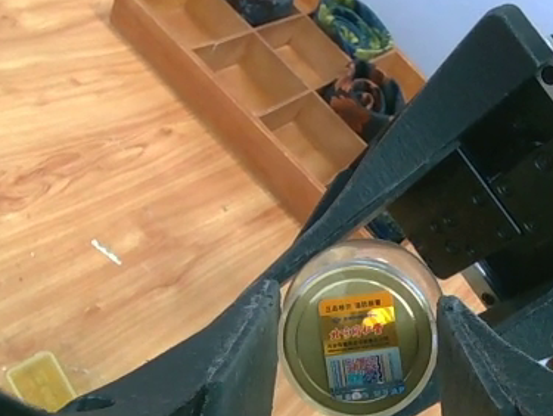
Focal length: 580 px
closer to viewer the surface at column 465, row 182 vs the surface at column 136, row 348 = The surface at column 465, row 182.
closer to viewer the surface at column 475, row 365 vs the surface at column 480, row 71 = The surface at column 475, row 365.
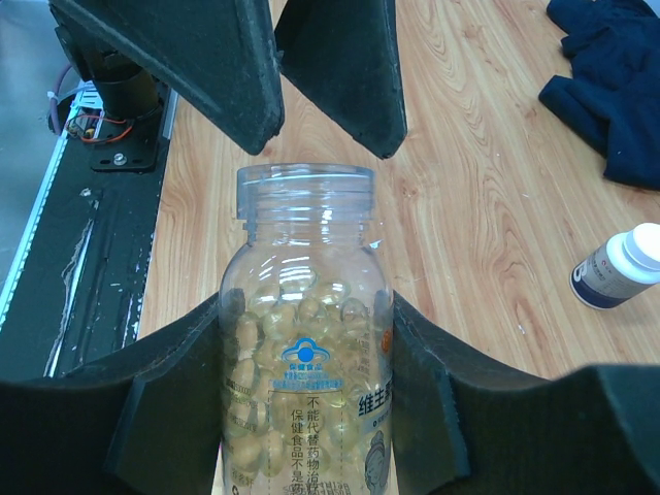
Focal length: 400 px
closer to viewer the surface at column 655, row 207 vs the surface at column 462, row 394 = The surface at column 462, row 394.
